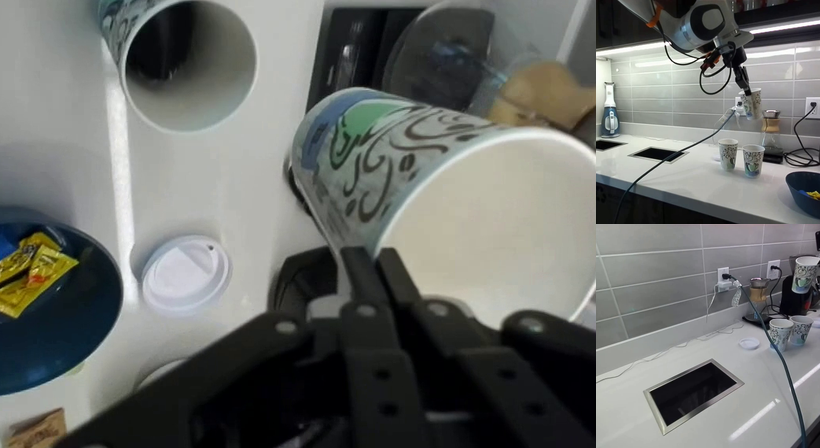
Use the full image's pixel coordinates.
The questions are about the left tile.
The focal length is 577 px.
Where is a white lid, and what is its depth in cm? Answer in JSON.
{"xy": [185, 273], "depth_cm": 59.2}
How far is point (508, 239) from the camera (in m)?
0.21
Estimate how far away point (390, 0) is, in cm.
53.2
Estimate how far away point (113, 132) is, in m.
0.47
